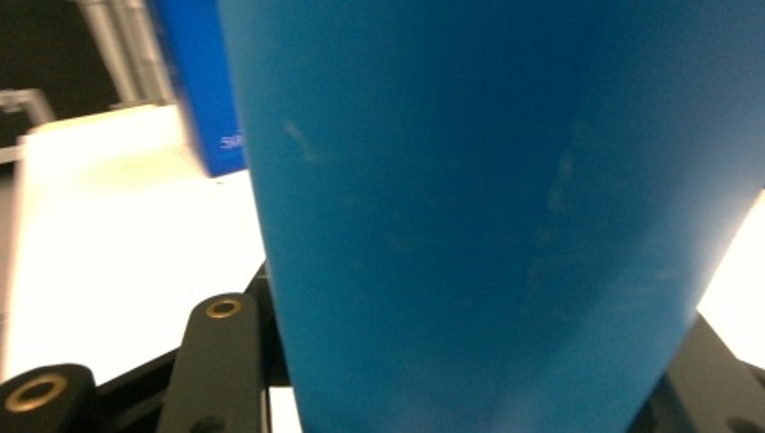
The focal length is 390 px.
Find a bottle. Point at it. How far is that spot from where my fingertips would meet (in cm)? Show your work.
Where the fingertips would meet: pixel (412, 239), depth ≈ 11.2 cm
Bottle: pixel (488, 208), depth ≈ 4.6 cm
Forward = object depth − fingertip depth = 4.6 − 11.2 = -6.6 cm
Right of the fingertips ≈ 0.3 cm
Down from the fingertips ≈ -0.7 cm
Straight-line distance = √(forward² + right² + down²) = √((-6.6)² + 0.3² + (-0.7)²) = 6.6 cm
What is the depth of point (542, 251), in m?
0.048
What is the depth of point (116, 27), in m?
1.312
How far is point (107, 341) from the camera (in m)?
0.211
